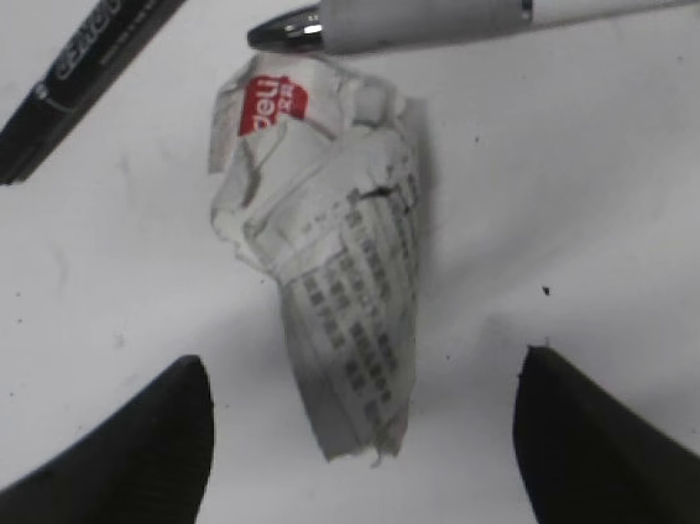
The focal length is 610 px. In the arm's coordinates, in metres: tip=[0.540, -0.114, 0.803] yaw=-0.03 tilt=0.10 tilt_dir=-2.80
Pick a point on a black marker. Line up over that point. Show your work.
Black marker: pixel (78, 63)
Where the gripper would land: (365, 401)
Error right in the image ≈ -0.061 m
Error up in the image ≈ 0.059 m
Image right, in the arm's axes = (cos(yaw), sin(yaw)) = (cos(-0.03), sin(-0.03)) = (1.000, -0.030)
Image up, in the arm's axes = (-sin(yaw), cos(yaw)) = (0.030, 1.000)
Move = error right × image right + error up × image up = -0.061 × (1.000, -0.030) + 0.059 × (0.030, 1.000) = (-0.059, 0.061) m
Target = tip + move = (0.540, -0.114) + (-0.059, 0.061) = (0.481, -0.053) m
Distance to move = √((-0.059)² + 0.061²) = 0.085 m
Lined up to begin with (within 0.02 m)? 0.085 ≥ 0.02, so no
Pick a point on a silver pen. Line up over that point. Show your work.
Silver pen: pixel (418, 19)
Where the gripper would land: (365, 401)
Error right in the image ≈ 0.008 m
Error up in the image ≈ 0.068 m
Image right, in the arm's axes = (cos(yaw), sin(yaw)) = (cos(-0.03), sin(-0.03)) = (1.000, -0.030)
Image up, in the arm's axes = (-sin(yaw), cos(yaw)) = (0.030, 1.000)
Move = error right × image right + error up × image up = 0.008 × (1.000, -0.030) + 0.068 × (0.030, 1.000) = (0.010, 0.068) m
Target = tip + move = (0.540, -0.114) + (0.010, 0.068) = (0.550, -0.046) m
Distance to move = √(0.010² + 0.068²) = 0.069 m
Lined up to begin with (within 0.02 m)? 0.069 ≥ 0.02, so no
